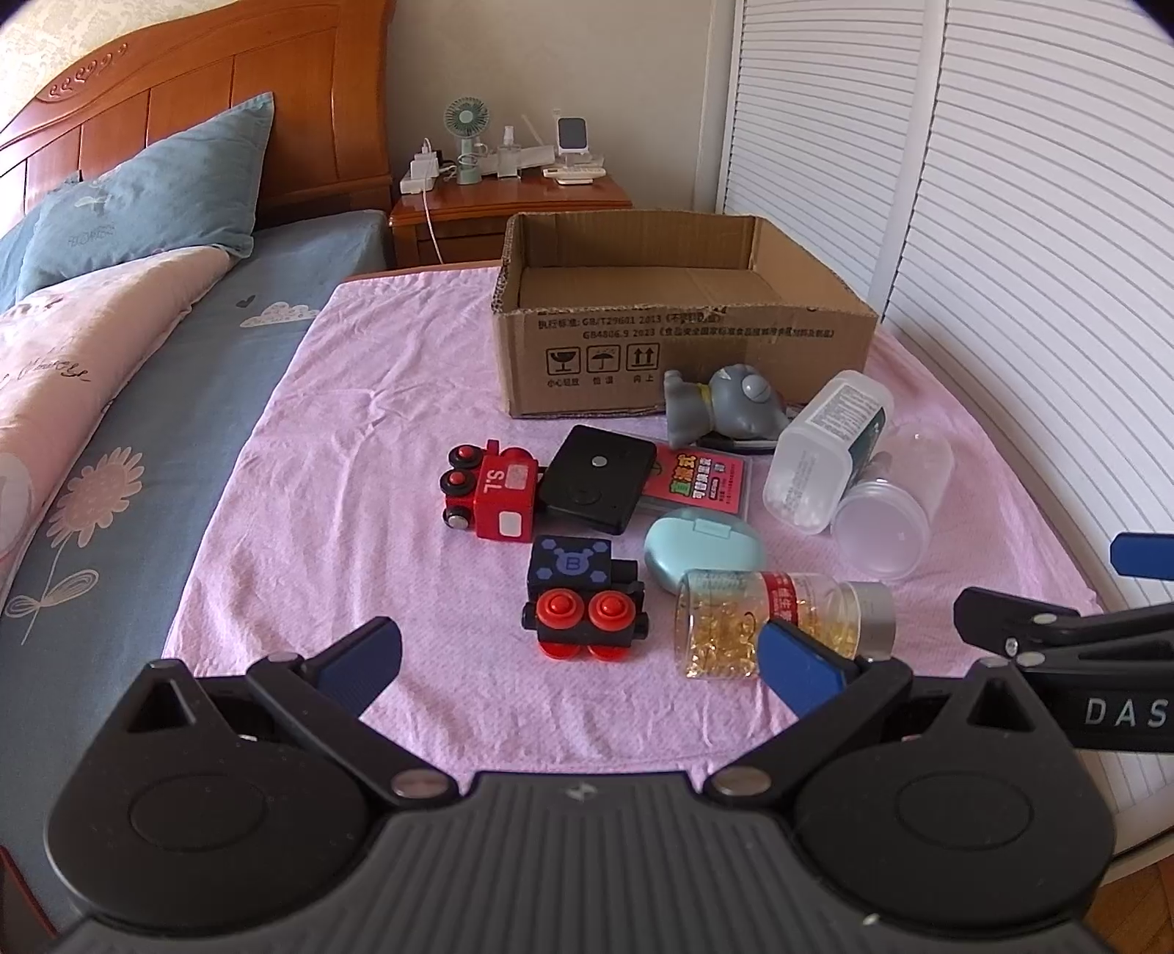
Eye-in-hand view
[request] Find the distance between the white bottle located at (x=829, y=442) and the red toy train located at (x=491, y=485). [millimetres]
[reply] 168 millimetres
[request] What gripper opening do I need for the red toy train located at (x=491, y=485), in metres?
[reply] 0.049 metres
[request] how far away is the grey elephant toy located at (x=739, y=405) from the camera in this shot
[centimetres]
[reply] 29.1 centimetres
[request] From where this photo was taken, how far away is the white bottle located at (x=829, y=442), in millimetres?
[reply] 245 millimetres
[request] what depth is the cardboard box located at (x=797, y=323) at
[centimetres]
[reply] 31.2 centimetres
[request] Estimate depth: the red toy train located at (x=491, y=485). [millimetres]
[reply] 268 millimetres
